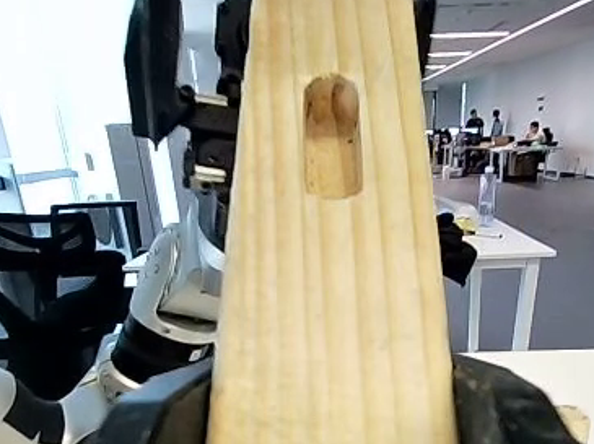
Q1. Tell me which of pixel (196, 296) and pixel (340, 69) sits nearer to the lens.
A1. pixel (340, 69)

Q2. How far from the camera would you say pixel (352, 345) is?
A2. 79 millimeters

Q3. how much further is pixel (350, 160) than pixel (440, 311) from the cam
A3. 22 millimeters

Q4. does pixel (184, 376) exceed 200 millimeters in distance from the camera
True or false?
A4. false

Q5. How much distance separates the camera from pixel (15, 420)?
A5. 329 millimeters

